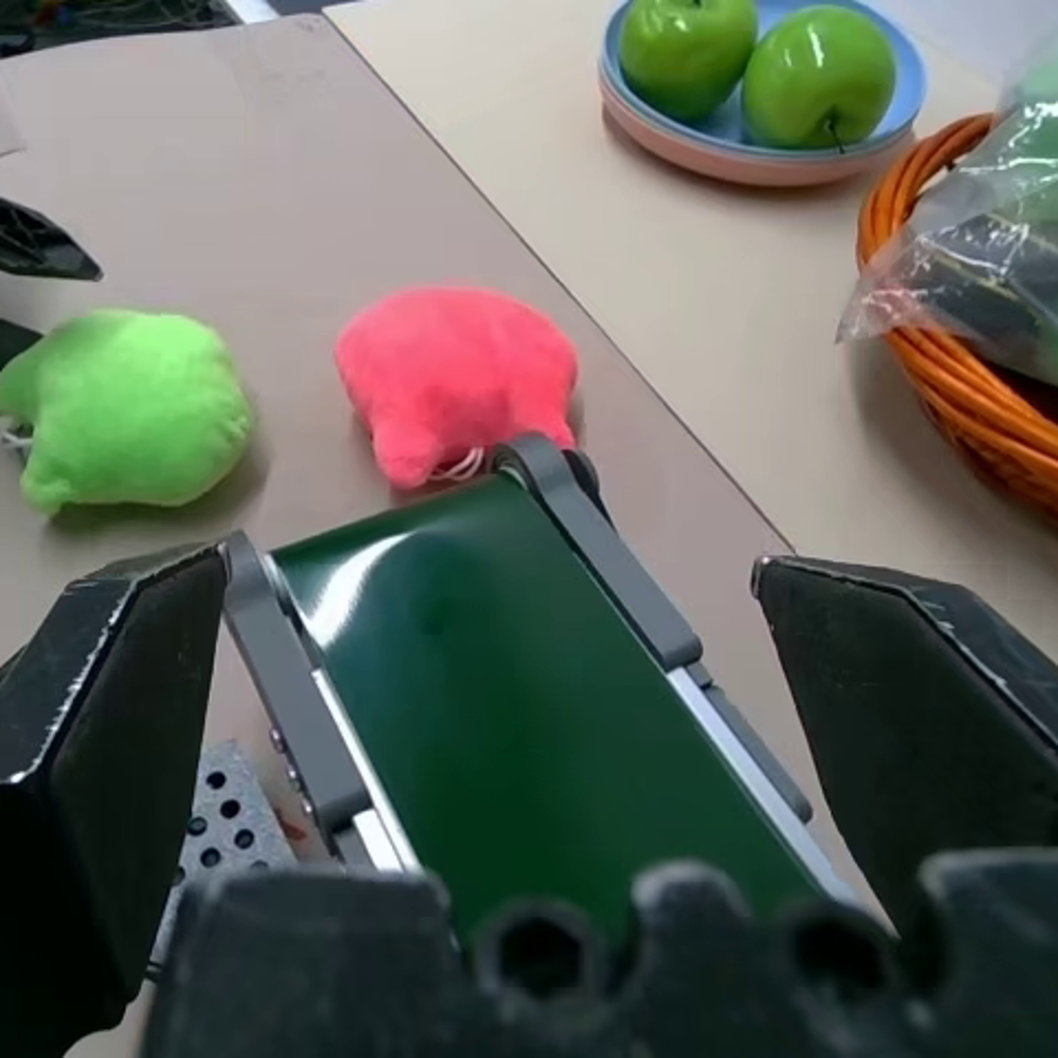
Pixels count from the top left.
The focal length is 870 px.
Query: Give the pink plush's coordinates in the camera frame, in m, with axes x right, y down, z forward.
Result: 0.008, -0.057, 0.325
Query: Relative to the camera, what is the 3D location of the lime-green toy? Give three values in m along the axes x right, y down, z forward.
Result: -0.108, -0.045, 0.314
